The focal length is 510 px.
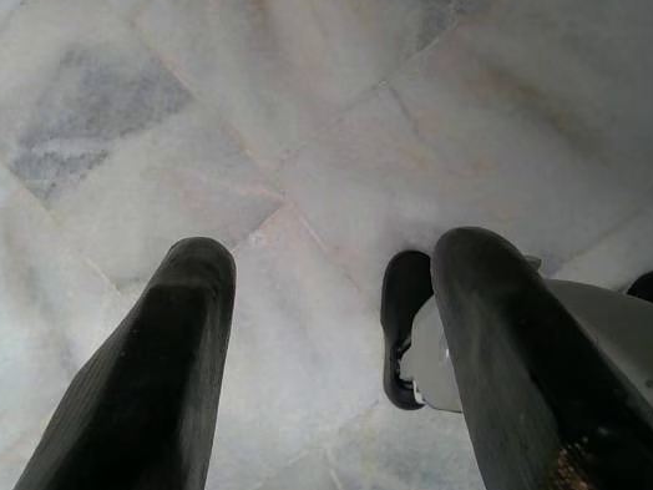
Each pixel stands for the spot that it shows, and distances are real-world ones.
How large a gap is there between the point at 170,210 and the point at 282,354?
0.23m

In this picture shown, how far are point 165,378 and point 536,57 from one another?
2.197ft

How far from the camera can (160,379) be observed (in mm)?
60

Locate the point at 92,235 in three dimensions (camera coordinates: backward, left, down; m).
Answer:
(-0.643, 0.305, -0.013)

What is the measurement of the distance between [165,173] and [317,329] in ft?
0.91

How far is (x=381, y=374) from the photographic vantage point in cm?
64.1

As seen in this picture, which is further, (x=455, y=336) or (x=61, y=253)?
(x=61, y=253)

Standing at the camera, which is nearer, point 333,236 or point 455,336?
point 455,336

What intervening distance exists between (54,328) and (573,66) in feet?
2.42

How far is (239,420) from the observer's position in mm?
649

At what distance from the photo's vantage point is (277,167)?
2.076 ft

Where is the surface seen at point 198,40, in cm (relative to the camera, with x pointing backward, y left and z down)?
(-62.5, 16.3, -26.0)

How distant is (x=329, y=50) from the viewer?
2.045 ft

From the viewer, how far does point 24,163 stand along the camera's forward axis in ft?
2.10

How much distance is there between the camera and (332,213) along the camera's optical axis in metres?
0.63

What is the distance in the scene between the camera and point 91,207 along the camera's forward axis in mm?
640
